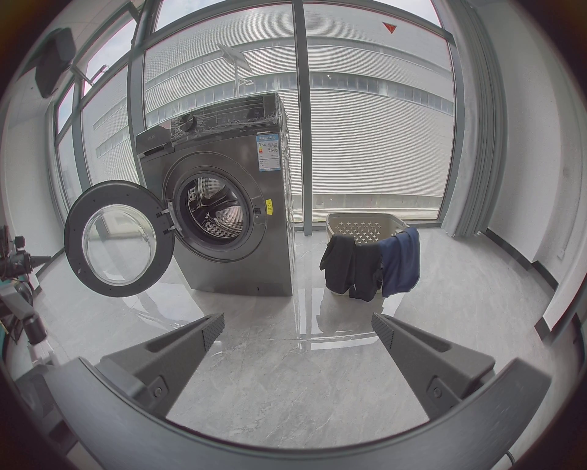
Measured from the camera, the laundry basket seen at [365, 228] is 824mm away.
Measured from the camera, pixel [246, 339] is 581mm away.
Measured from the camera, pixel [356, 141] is 1099mm away.
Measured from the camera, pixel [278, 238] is 597mm away.
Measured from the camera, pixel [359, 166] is 1197mm away.
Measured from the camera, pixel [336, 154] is 1154mm away.
